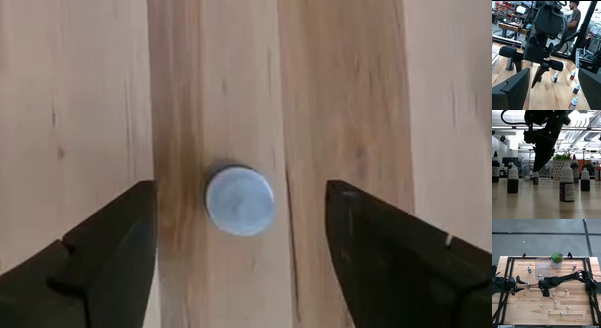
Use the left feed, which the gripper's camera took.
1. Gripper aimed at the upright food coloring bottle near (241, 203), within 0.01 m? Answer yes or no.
No.
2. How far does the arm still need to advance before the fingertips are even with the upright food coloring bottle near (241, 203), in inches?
1.3 in.
